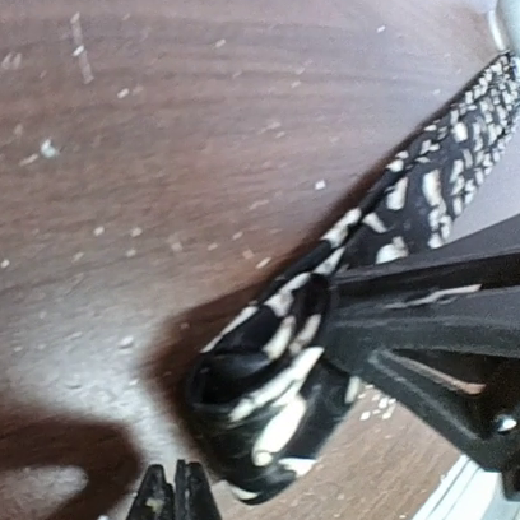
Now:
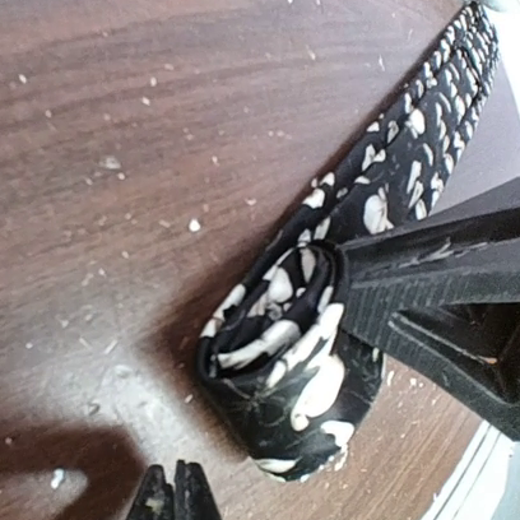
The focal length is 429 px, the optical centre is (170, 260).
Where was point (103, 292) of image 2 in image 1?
[261, 213]
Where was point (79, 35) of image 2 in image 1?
[254, 19]
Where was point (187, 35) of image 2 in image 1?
[318, 39]
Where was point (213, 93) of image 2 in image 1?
[332, 87]
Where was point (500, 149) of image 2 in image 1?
[515, 186]
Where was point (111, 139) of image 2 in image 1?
[273, 102]
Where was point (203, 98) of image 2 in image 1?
[326, 89]
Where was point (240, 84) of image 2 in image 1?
[348, 85]
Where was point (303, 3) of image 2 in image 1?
[388, 32]
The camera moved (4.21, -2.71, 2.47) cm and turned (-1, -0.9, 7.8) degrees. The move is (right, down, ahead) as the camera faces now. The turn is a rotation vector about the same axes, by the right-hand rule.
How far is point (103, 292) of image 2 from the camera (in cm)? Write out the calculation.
In image 1: (261, 213)
Lens distortion: small
With the camera's turn undone = (261, 213) rotated by (1, 0.9, -7.8) degrees = (260, 193)
Parallax in x = 260 - 103 = 157 px
Pixels from centre = 260 - 170 = 90 px
Depth = (focal length * move right - pixels from centre * move ahead) / parallax = (429 * 4.21 - 90 * 2.47) / 157 = (1806.09 - 222.3) / 157 = 1583.79 / 157 = 10.1 cm
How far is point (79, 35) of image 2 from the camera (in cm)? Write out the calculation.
In image 1: (254, 19)
Lens distortion: too large to triangulate
Estimated depth: about 9.8 cm
